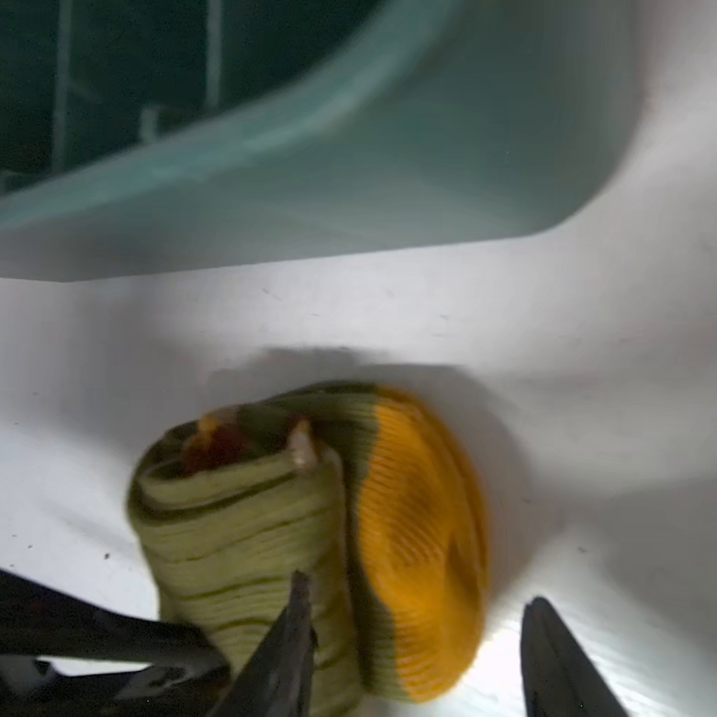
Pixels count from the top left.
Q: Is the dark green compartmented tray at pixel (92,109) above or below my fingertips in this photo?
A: The dark green compartmented tray at pixel (92,109) appears above the fingertips in the photo.
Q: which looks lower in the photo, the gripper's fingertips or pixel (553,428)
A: In the photo, the gripper's fingertips appear lower than pixel (553,428).
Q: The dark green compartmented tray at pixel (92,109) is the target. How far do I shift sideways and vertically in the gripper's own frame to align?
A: The in-plane displacement from the gripper axis to the dark green compartmented tray at pixel (92,109) amounts to 7.7 centimetres left and 8.6 centimetres up.
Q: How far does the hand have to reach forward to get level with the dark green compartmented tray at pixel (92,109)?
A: The dark green compartmented tray at pixel (92,109) is 6.5 centimetres ahead.
